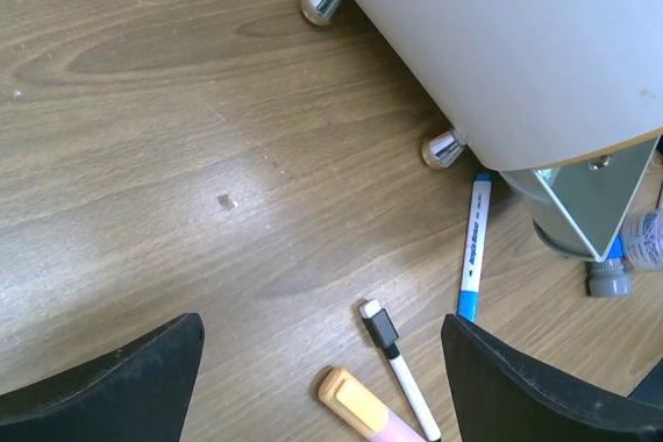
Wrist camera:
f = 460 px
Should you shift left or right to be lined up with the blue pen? right
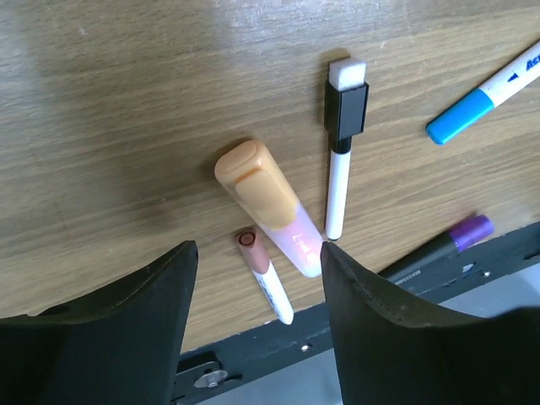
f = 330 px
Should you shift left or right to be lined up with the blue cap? right
